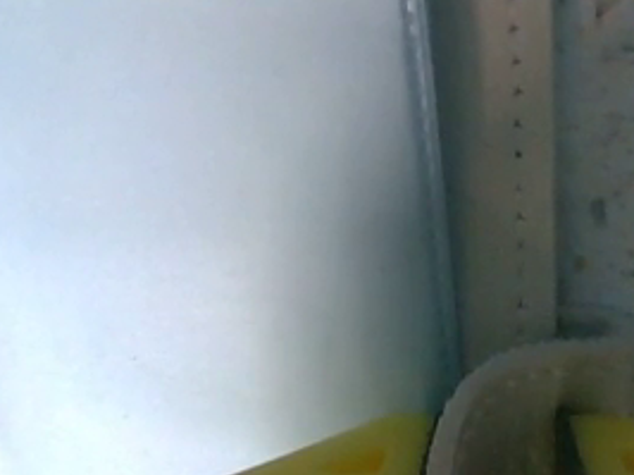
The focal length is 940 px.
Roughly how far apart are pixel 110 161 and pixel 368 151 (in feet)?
0.083

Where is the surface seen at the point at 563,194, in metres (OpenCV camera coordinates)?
(0.023, -0.004, 0.087)

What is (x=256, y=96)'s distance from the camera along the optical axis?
8.8 cm

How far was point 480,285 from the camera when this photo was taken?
0.299 feet

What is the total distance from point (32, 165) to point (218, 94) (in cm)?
2.1

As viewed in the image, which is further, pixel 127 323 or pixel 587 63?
pixel 127 323

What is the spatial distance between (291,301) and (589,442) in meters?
0.032

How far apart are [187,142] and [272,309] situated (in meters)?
0.019

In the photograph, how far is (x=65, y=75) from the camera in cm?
9.3

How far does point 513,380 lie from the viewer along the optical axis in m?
0.090

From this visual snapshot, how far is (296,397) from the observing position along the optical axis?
0.100 metres

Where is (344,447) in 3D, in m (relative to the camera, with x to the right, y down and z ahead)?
(0.003, 0.018, 0.085)

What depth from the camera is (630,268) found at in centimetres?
8.8

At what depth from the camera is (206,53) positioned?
0.088 meters

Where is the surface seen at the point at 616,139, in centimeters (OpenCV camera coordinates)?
(2.7, -0.9, 8.3)

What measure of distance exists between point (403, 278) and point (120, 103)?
32 millimetres

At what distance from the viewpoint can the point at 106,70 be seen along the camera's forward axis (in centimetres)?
9.1

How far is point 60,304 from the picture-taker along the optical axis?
0.103 meters

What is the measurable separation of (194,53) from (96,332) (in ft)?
0.105

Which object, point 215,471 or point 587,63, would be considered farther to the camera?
point 215,471
